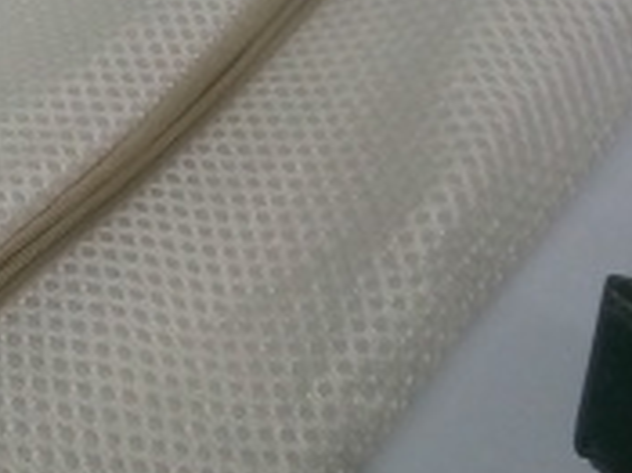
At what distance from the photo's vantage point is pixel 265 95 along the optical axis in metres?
0.175

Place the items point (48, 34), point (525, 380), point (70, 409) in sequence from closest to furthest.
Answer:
1. point (70, 409)
2. point (525, 380)
3. point (48, 34)

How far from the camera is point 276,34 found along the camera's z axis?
183mm

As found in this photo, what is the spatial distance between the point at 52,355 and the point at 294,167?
0.063m

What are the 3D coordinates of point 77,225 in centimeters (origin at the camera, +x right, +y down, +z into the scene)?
(-4.7, -0.2, 15.2)

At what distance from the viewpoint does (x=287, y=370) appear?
143 millimetres

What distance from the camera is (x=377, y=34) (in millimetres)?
185

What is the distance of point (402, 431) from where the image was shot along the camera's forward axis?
0.473 ft

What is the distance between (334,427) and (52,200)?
7.1 centimetres

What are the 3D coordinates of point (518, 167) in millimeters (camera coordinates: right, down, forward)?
(39, -14, 170)

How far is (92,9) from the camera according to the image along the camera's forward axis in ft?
0.599

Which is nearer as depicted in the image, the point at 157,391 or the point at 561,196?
the point at 157,391

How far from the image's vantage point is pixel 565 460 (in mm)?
147

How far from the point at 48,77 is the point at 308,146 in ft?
0.199

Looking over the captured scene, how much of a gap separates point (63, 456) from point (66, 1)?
0.111m

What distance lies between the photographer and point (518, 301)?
0.531ft

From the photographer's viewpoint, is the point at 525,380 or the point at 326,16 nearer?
the point at 525,380

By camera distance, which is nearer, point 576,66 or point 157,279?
point 157,279

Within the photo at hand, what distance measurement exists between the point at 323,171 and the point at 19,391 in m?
0.075

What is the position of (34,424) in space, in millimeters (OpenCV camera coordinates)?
(-49, 33, 131)

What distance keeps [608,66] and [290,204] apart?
0.078 m

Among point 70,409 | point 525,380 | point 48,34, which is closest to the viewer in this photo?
point 70,409

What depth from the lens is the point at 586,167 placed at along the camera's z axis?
0.178 m
